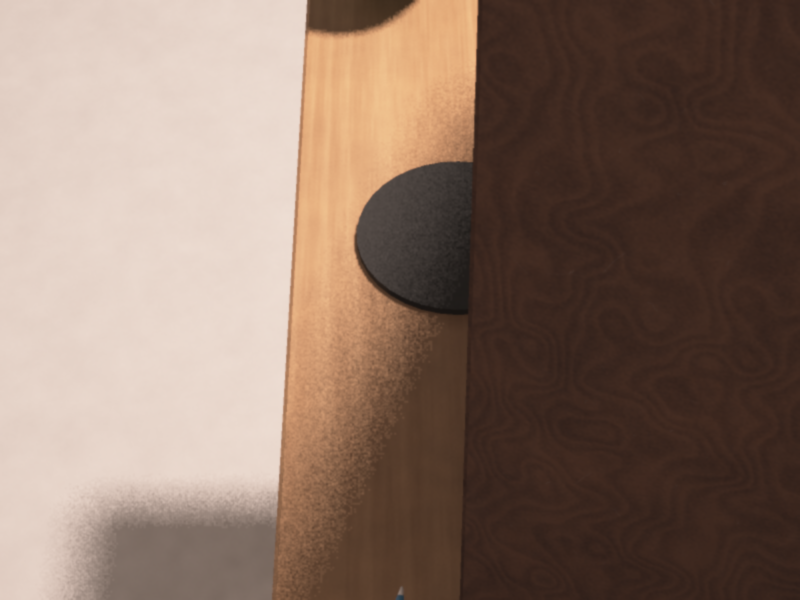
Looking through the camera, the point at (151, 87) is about 1781 mm away.
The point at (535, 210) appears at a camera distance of 392 mm.
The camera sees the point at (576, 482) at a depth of 480 mm.
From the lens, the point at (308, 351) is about 681 mm away.
